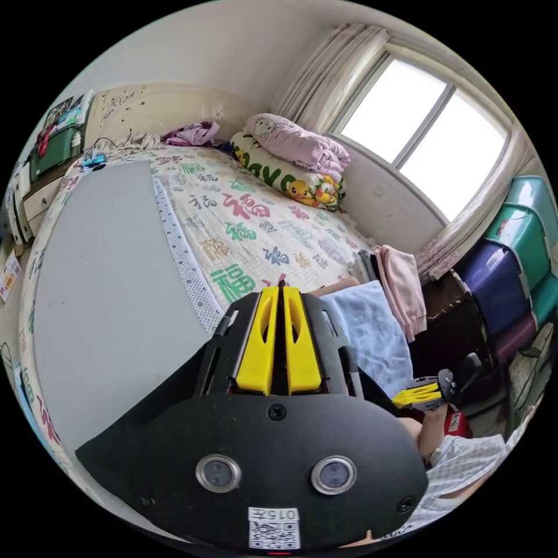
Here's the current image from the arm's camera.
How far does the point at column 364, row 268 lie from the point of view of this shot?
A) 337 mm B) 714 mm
B) 714 mm
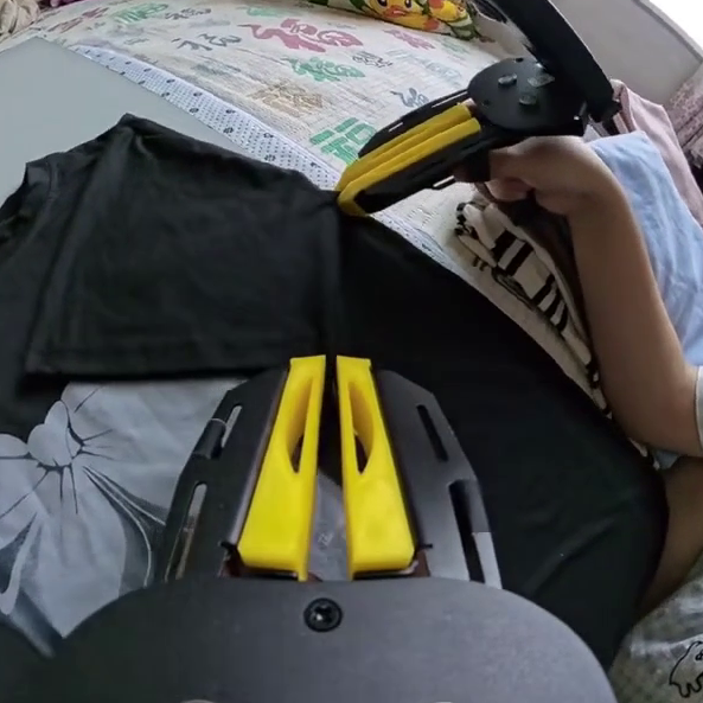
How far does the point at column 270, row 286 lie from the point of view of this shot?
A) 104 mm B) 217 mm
B) 217 mm
